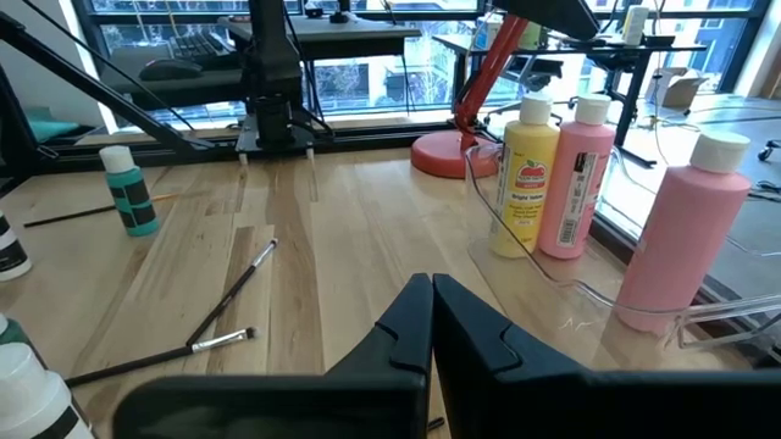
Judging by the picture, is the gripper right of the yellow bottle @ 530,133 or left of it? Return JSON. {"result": "left"}
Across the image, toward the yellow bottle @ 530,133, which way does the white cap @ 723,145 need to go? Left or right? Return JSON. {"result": "left"}
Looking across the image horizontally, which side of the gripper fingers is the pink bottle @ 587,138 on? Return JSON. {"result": "right"}
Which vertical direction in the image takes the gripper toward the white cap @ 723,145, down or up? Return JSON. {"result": "up"}
